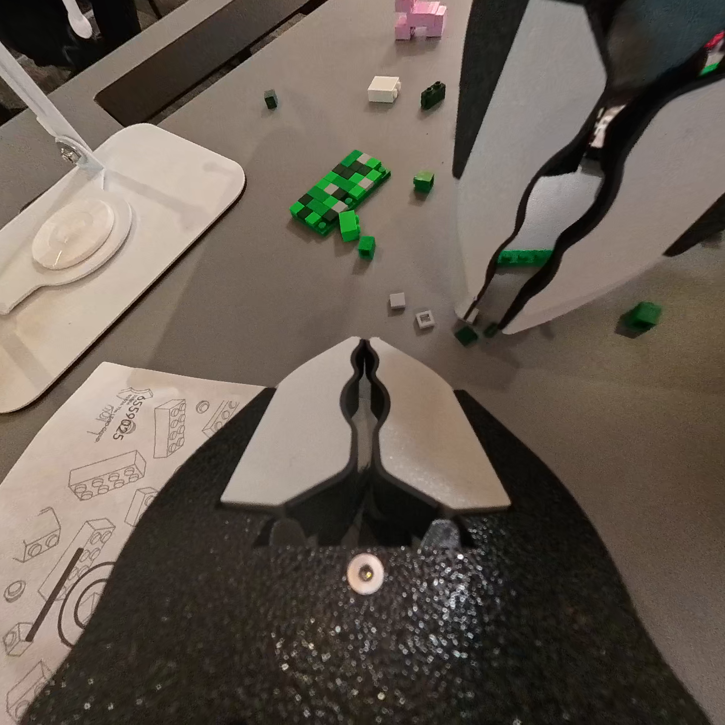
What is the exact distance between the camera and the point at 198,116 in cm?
26.7

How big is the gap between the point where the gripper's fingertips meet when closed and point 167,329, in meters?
0.129

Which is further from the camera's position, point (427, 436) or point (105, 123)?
point (105, 123)

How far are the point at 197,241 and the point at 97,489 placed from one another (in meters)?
0.160

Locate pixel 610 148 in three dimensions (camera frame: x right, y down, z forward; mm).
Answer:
(76, -65, 93)

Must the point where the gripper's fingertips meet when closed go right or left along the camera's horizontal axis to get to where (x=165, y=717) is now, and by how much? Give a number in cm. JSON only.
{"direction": "left", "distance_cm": 2.4}

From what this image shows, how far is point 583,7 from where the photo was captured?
0.071 m

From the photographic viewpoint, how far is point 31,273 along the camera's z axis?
0.214 metres

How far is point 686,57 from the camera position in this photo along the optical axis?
82mm

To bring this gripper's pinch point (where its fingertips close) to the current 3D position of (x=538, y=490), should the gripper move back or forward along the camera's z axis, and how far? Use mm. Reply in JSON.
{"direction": "back", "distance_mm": 77}

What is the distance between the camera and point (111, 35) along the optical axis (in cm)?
132.5

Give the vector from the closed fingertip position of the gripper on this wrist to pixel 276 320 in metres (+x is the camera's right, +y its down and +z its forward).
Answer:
(-0.050, -0.015, 0.033)

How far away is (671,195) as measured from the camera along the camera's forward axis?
0.083 meters

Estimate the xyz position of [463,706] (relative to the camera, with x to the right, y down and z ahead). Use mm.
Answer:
(12, 42, 38)

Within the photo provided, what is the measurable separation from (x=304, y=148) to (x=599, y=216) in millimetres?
212

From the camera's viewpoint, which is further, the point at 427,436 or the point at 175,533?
the point at 427,436

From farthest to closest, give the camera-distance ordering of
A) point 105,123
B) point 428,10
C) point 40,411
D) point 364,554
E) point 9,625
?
point 105,123, point 428,10, point 40,411, point 9,625, point 364,554

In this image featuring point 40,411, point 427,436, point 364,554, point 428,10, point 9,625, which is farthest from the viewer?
point 428,10

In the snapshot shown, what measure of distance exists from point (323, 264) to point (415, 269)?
5.6 centimetres

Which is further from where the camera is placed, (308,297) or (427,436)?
(308,297)

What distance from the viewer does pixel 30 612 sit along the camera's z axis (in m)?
0.120

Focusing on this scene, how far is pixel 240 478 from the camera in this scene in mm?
69

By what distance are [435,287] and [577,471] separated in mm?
107

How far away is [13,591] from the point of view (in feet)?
0.404

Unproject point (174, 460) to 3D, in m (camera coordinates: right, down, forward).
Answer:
(-0.093, 0.049, 0.150)

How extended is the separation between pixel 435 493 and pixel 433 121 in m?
0.250

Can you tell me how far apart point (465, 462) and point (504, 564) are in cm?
2.4
